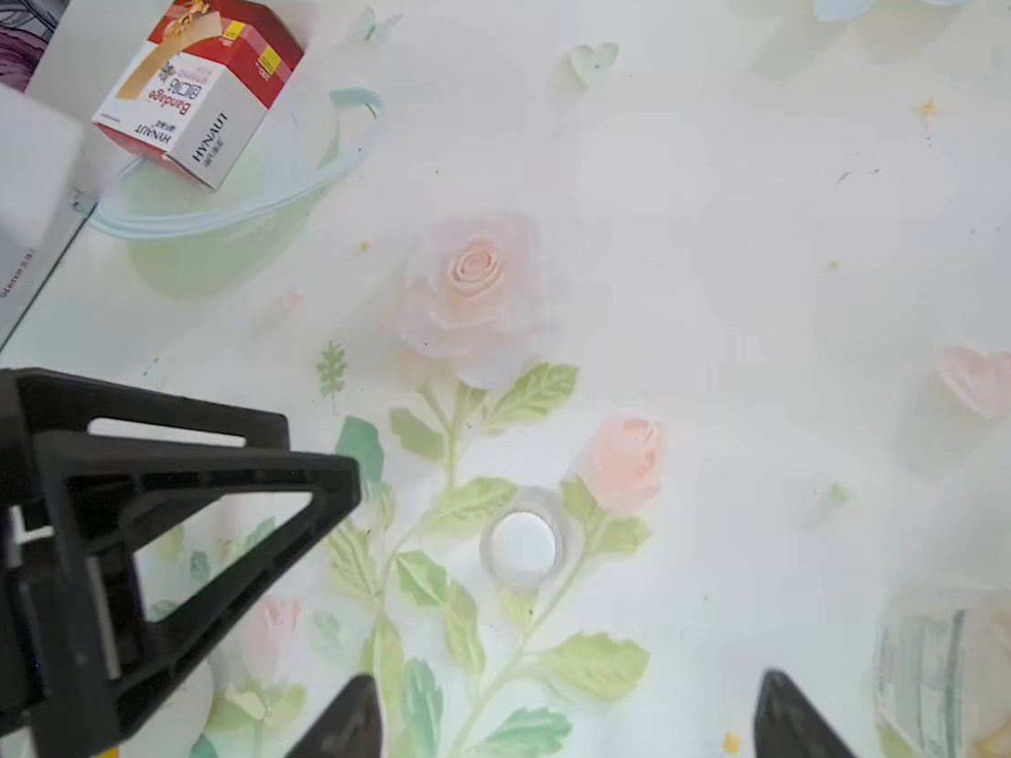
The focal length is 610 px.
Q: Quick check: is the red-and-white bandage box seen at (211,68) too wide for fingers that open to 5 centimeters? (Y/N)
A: Y
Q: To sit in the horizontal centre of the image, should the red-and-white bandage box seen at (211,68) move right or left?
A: right
